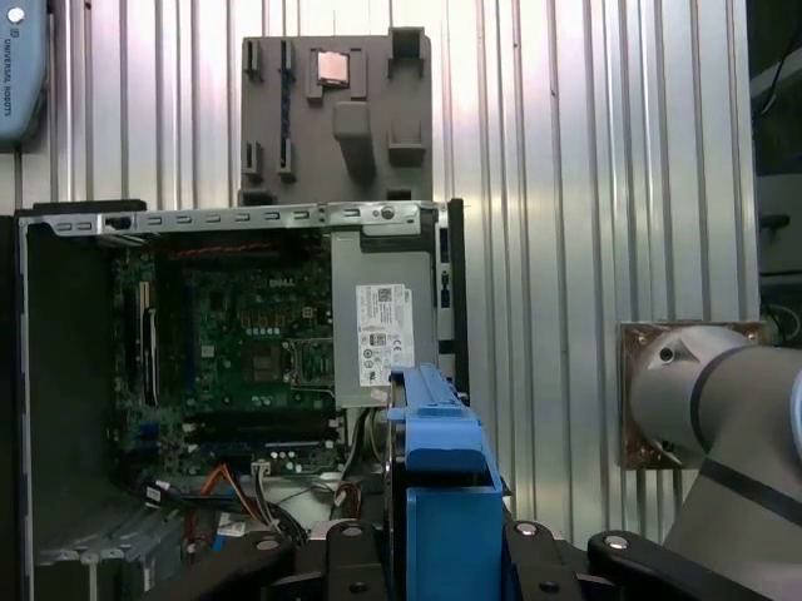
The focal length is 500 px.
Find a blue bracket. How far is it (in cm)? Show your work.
Position in the image: (455, 522)
Edge pixels: (407, 488), (501, 478)
Size in the image = √((501 − 407)² + (488 − 478)²) = 95 px
Real size ≈ 2.2 cm
Distance = focal length × real size / size in the image = 500 × 2.2 / 95 = 11.6 cm
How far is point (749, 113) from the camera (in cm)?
54.8
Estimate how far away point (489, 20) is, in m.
0.555
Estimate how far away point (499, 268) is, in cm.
54.6
